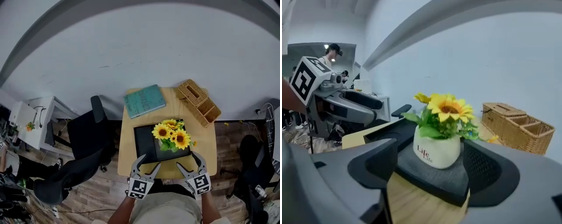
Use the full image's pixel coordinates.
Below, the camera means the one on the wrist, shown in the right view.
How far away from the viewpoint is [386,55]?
1.20 metres

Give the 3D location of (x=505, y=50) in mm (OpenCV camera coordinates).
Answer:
(426, -291, 286)

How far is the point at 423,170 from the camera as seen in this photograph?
21.1 cm

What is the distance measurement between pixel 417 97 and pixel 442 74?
506mm

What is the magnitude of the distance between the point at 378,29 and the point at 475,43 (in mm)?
1459

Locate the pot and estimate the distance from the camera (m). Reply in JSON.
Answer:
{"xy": [438, 148], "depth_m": 0.190}

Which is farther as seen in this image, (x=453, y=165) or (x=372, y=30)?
(x=372, y=30)

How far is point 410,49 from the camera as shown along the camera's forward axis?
2.580 feet

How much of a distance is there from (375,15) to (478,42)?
207.1 cm

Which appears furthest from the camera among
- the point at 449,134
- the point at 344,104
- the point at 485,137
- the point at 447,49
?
the point at 447,49

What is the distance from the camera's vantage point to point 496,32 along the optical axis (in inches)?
10.79

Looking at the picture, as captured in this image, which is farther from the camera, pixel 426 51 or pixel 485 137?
pixel 426 51

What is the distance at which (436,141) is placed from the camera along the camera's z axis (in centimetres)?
18.8

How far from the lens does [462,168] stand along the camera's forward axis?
0.20 m

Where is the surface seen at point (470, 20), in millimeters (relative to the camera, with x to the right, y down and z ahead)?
(294, -546, 337)

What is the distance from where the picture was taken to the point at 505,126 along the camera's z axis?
23.9 centimetres

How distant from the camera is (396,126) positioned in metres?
0.37

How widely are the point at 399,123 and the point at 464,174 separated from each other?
0.966 feet
